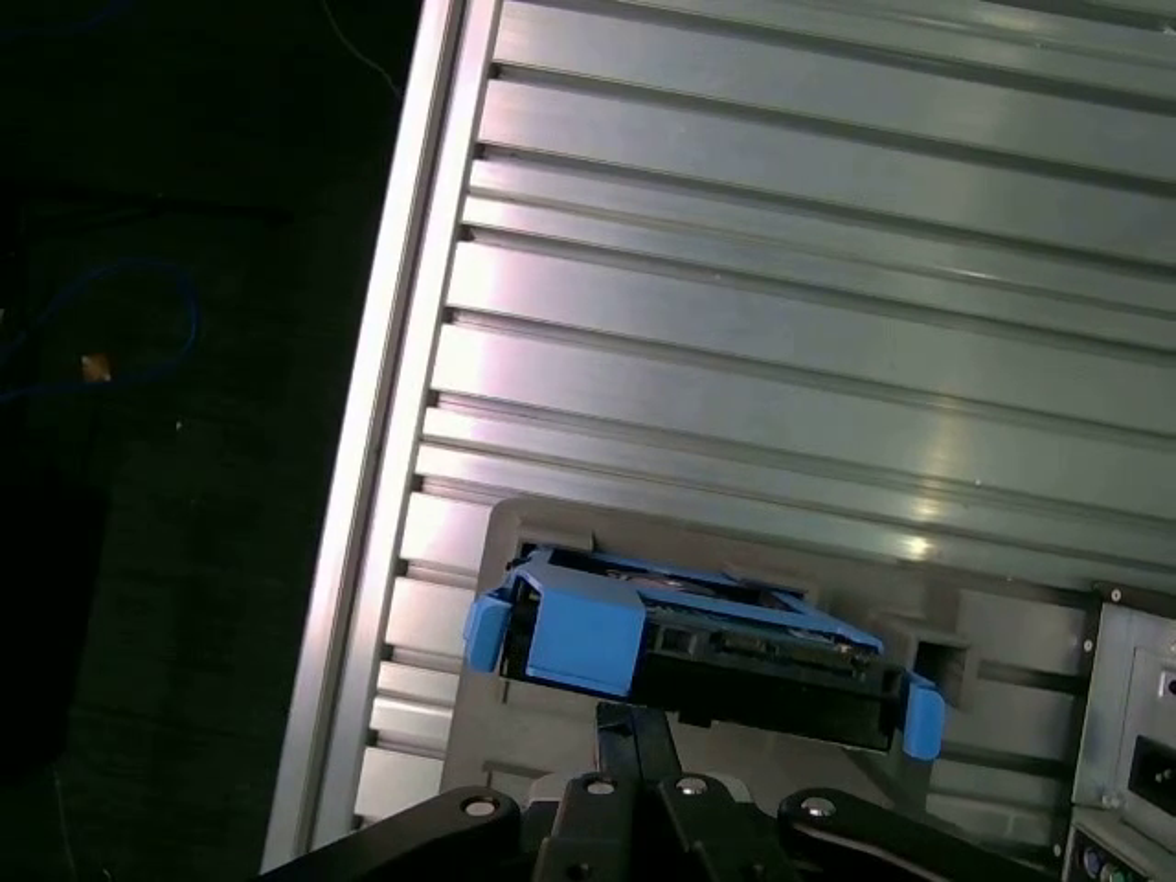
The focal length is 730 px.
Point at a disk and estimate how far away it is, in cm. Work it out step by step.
Position in the image: (710, 649)
Edge pixels: (477, 598), (941, 696)
Apparent span = sqrt((941 - 477)^2 + (696 - 598)^2) = 474 px
Real span ≈ 11.3 cm
Depth = focal length * real span / apparent span = 730 * 11.3 / 474 = 17.4 cm
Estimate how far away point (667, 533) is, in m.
0.330
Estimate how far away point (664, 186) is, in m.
0.342
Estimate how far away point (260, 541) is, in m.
1.156
